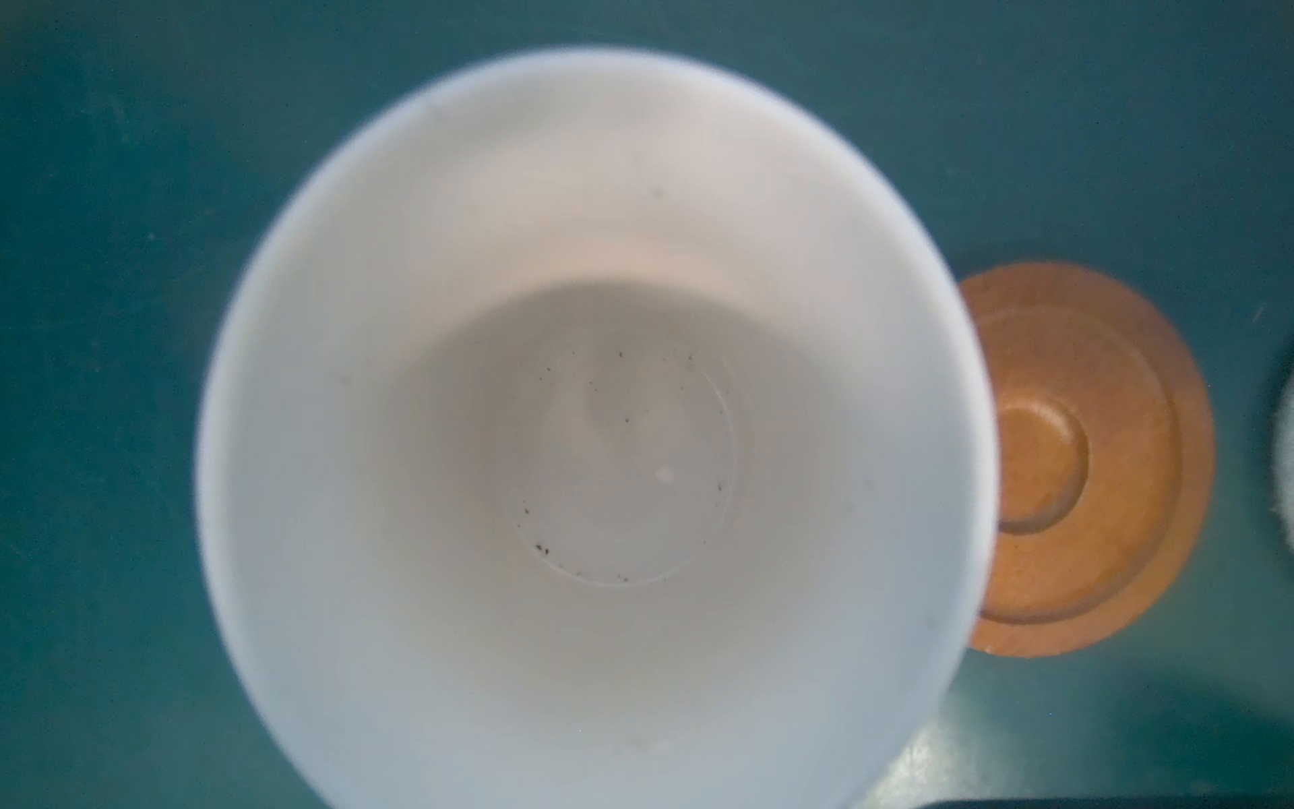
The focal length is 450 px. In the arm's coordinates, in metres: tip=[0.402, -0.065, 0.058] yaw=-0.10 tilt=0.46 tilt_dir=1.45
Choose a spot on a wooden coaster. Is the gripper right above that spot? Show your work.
Wooden coaster: pixel (1098, 385)
Spot straight below the gripper: (631, 618)
Gap right in the image ~ 0.139 m
Gap up in the image ~ 0.067 m
Image right, in the arm's axes = (cos(yaw), sin(yaw)) = (cos(-0.10), sin(-0.10)) = (0.995, -0.100)
Image up, in the arm's axes = (-sin(yaw), cos(yaw)) = (0.100, 0.995)
Move = gap right * image right + gap up * image up = 0.139 * (0.995, -0.100) + 0.067 * (0.100, 0.995) = (0.145, 0.053) m
Target = tip + move = (0.402, -0.065) + (0.145, 0.053) = (0.547, -0.012) m
Length of the move = sqrt(0.145**2 + 0.053**2) = 0.154 m
Lined up (within 0.02 m)? 0.154 >= 0.02, so no
